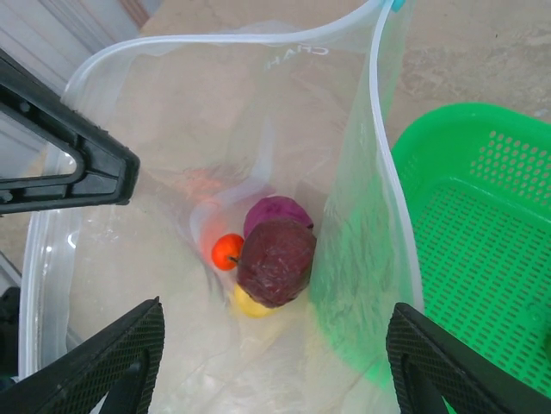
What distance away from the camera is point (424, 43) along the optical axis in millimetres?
459

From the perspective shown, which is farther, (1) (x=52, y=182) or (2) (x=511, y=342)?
(2) (x=511, y=342)

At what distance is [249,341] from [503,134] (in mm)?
329

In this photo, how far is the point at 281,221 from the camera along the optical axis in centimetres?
31.1

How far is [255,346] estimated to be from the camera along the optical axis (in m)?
0.37

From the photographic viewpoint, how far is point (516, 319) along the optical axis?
13.05 inches

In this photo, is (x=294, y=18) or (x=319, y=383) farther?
(x=294, y=18)

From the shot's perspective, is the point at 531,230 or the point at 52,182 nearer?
the point at 52,182

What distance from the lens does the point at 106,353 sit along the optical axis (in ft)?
0.22

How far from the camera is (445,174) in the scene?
1.242 ft

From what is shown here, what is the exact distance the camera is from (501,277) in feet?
1.14

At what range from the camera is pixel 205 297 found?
406 mm

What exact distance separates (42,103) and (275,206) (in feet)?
0.89

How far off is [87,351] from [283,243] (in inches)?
9.27

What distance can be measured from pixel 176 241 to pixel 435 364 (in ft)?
1.26

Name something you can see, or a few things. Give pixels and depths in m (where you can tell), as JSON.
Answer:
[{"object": "green basket", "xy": [481, 224], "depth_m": 0.366}, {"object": "zip-top bag", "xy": [173, 112]}]

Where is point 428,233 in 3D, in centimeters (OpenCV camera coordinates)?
(17.3, 3.2, 37.7)

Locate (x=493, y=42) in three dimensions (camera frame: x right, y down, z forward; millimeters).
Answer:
(285, -210, 435)
